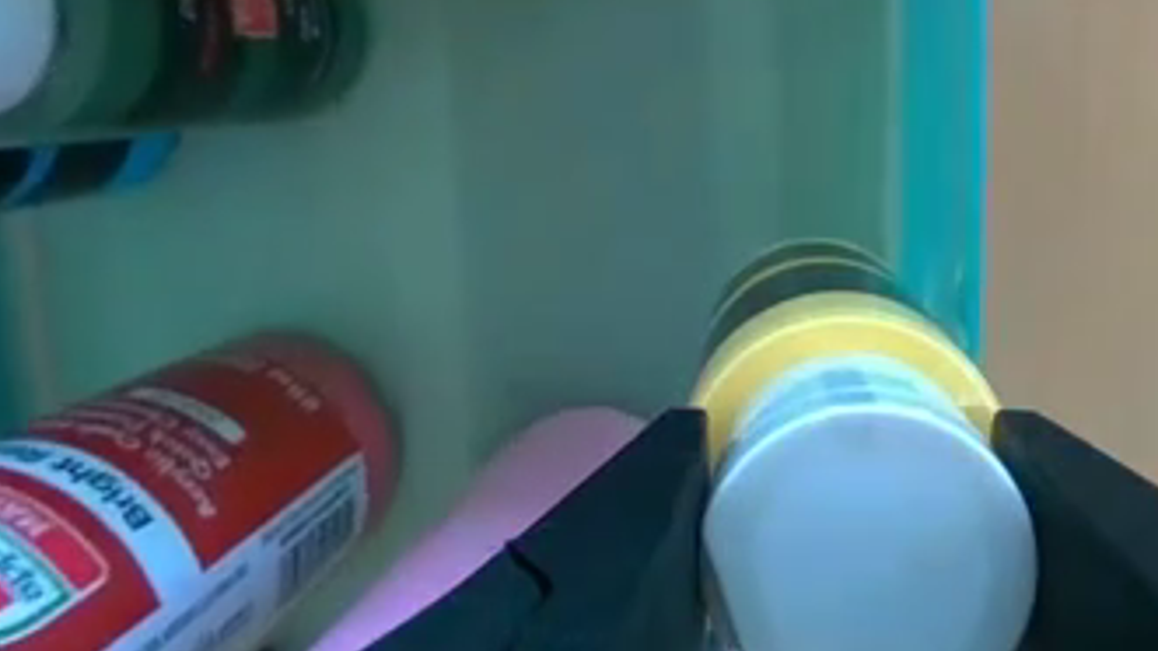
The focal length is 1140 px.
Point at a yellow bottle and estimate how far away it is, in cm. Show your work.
Location: (841, 446)
Endpoints: (712, 498), (1008, 476)
Span in the image = sqrt((1008 - 712)^2 + (498 - 476)^2) = 297 px
Real span ≈ 2.2 cm
Depth = focal length * real span / span in the image = 1140 * 2.2 / 297 = 8.4 cm
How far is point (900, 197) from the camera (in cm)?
20.1
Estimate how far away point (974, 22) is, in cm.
19.5
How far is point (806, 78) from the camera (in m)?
0.200
